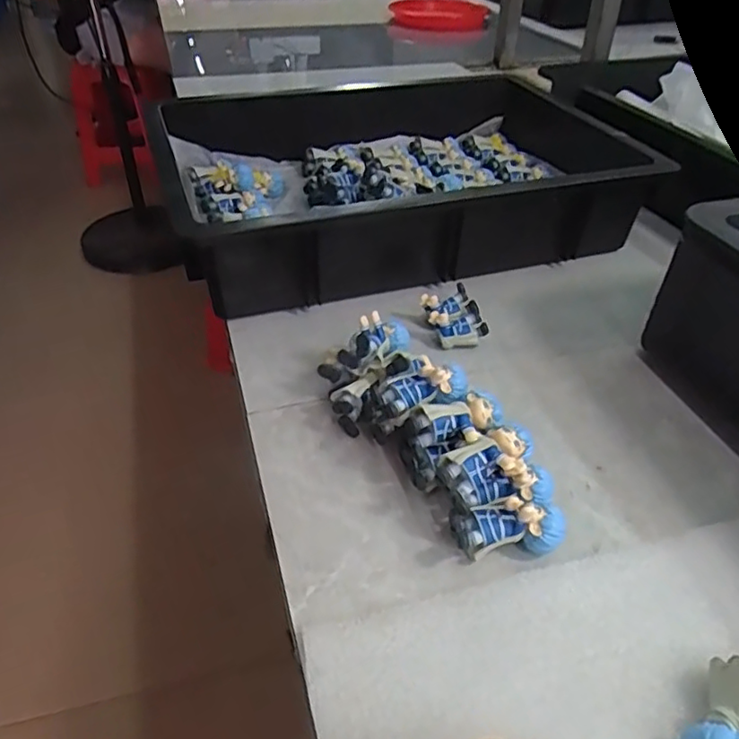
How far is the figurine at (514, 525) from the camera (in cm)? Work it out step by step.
Opposite edges: (452, 532), (565, 523)
True span ~ 6.3 cm
Span in pixels = sqrt((565 - 452)**2 + (532 - 523)**2) = 113 px
Focal length ~ 620 px
Distance = focal length * true span / span in pixels = 620 * 6.3 / 113 = 34.6 cm
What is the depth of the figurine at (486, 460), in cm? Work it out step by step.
Opposite edges: (440, 482), (530, 433)
True span ~ 5.8 cm
Span in pixels = sqrt((530 - 440)**2 + (482 - 433)**2) = 102 px
Distance = focal length * true span / span in pixels = 620 * 5.8 / 102 = 35.3 cm
